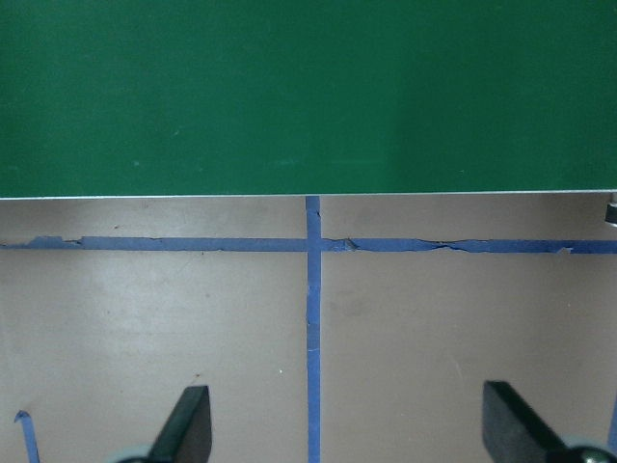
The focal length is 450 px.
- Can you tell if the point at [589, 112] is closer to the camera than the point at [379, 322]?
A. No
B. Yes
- B.
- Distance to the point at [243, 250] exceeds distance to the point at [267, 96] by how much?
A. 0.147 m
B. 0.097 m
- B.
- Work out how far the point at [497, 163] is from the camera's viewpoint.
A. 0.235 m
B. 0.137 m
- A.
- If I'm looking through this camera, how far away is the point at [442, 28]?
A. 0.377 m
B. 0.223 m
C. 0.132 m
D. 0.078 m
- B.
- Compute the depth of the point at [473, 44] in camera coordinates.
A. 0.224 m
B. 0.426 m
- A.
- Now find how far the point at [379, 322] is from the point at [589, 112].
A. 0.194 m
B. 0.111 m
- A.
